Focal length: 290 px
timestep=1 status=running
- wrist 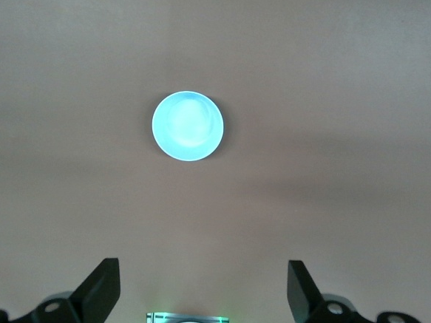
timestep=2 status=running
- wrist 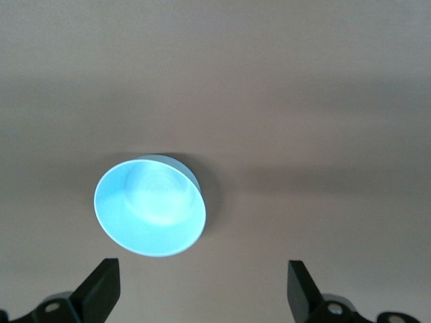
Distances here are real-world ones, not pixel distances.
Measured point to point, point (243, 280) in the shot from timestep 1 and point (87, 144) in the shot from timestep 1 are 17.1 inches apart.
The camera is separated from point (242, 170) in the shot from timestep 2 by 12.7 inches.
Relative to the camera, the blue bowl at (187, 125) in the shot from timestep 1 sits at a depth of 20.6 inches.
